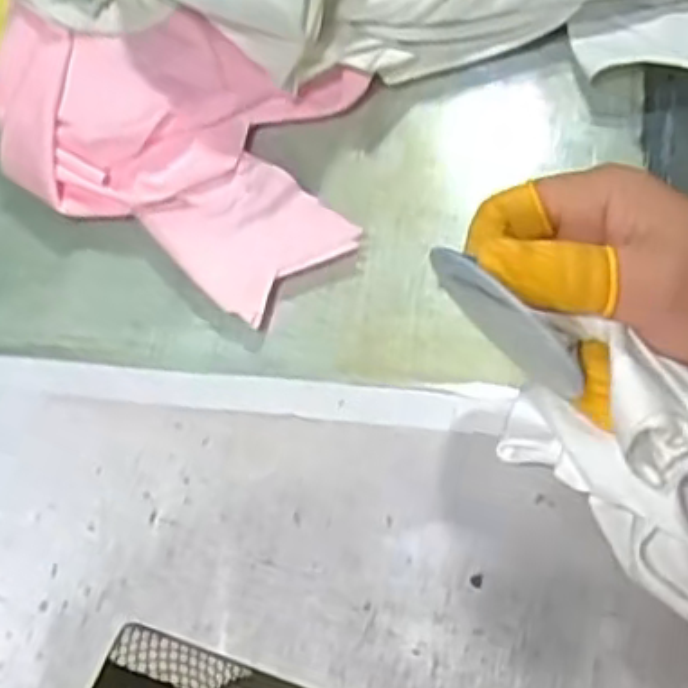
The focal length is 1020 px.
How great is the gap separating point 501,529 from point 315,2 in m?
0.213

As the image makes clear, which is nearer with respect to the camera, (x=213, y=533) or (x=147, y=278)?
(x=213, y=533)

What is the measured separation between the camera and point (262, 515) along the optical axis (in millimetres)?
344

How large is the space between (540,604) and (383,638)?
49 millimetres

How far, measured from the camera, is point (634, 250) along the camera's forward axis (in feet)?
0.962

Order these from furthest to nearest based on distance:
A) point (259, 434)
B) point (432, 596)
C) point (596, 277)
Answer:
point (259, 434) > point (432, 596) > point (596, 277)

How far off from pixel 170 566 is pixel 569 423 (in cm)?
13.7

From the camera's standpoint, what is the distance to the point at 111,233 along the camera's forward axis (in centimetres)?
41.5

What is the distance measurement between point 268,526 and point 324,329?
0.256ft

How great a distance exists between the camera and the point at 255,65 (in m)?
0.424

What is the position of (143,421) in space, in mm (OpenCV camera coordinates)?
(-70, 27, 369)

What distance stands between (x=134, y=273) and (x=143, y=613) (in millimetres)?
136

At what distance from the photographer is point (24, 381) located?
38.6cm

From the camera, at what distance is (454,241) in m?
0.396

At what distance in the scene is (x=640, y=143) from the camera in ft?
1.320

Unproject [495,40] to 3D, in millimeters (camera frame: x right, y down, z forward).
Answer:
(65, -130, 426)

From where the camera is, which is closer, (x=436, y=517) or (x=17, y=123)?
(x=436, y=517)

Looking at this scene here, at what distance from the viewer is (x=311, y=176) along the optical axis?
41.9 centimetres

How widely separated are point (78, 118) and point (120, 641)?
0.209m

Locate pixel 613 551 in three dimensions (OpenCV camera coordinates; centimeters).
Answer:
(8.4, 6.5, 31.5)

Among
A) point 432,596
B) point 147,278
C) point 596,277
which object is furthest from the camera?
point 147,278

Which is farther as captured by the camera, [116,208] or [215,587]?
[116,208]

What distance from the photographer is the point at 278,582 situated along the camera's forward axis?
0.333 meters
